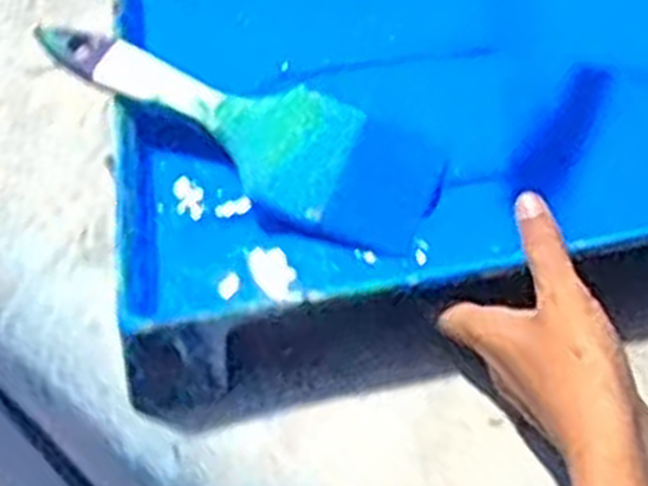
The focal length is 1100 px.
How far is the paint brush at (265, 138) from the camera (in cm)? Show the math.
Opposite edges: (33, 34), (433, 207)
Real span across the view ~ 22.5 cm
Apparent span = sqrt((433 - 33)**2 + (207 - 34)**2) = 436 px
Depth = focal length * real span / apparent span = 1100 * 22.5 / 436 = 56.8 cm
